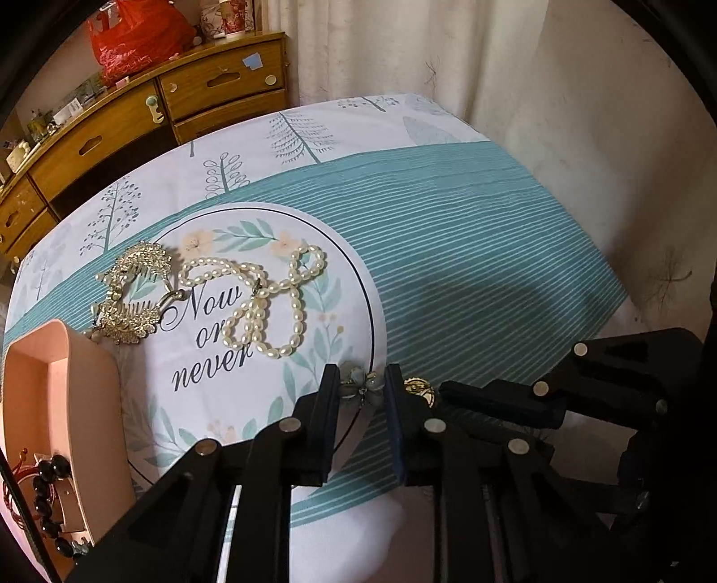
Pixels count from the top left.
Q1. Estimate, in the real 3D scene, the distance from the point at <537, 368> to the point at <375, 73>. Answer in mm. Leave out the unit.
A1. 512

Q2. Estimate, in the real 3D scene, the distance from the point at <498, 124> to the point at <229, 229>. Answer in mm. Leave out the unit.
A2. 325

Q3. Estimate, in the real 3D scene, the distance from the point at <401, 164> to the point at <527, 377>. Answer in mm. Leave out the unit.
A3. 193

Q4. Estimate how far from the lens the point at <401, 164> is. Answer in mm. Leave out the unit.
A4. 216

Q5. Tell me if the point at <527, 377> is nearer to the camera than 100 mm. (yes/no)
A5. no

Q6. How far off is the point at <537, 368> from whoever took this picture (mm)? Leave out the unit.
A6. 138

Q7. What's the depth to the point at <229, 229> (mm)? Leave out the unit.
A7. 174

